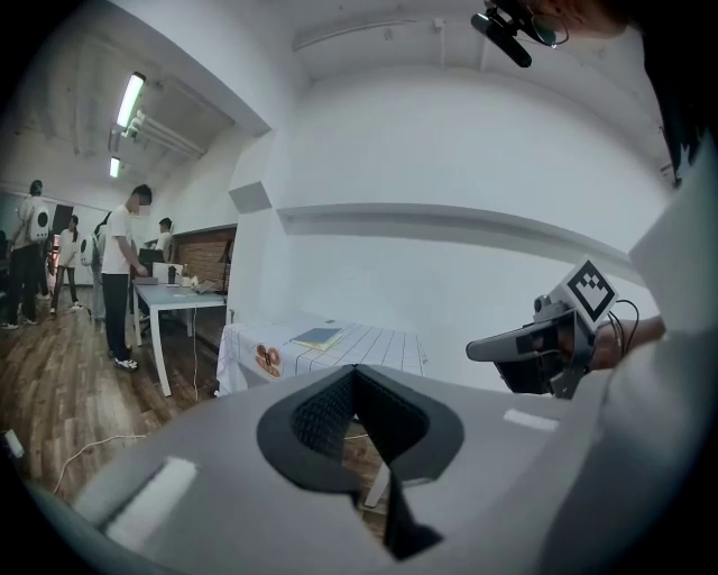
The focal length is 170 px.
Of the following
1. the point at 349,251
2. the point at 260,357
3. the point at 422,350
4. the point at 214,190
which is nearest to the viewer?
the point at 260,357

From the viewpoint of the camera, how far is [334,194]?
3.214 ft

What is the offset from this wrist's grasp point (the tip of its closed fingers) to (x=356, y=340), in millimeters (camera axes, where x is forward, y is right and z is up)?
(635, -15, -196)

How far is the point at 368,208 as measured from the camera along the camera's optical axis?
1.001 m

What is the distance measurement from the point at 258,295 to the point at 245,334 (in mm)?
565

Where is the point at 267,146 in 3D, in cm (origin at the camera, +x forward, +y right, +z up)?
(95.4, -66.7, 103.2)

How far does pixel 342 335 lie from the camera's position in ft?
2.614

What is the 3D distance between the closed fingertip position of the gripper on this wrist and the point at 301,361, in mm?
473

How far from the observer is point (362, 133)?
0.935 meters

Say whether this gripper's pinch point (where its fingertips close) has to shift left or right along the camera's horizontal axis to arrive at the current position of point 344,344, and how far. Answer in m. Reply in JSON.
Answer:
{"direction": "left", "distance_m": 0.061}

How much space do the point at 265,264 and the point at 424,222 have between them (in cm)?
110.5

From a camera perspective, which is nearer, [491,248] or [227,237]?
[491,248]

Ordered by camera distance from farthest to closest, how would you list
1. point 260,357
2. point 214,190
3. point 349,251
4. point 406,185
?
1. point 214,190
2. point 349,251
3. point 406,185
4. point 260,357

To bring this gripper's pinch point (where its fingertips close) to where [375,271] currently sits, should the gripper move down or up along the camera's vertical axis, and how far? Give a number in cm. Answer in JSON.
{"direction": "up", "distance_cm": 14.6}

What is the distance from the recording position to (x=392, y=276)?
3.392 feet

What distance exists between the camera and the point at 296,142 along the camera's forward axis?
3.580ft

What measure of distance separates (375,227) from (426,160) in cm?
52.6

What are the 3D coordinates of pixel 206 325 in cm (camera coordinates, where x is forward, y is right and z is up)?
(159.6, -179.5, -47.0)

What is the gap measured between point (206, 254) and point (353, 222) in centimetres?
188.5

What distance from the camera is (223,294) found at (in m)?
1.316

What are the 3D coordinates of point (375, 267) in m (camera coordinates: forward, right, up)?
(1.065, 0.111, 0.114)

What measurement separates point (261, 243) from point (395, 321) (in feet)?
3.483

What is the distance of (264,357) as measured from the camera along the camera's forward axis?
1.798ft

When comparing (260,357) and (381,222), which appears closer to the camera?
(260,357)

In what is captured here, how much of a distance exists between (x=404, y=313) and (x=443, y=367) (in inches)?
16.77

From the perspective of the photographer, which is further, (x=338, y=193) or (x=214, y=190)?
(x=214, y=190)

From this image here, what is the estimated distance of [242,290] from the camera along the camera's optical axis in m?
1.142
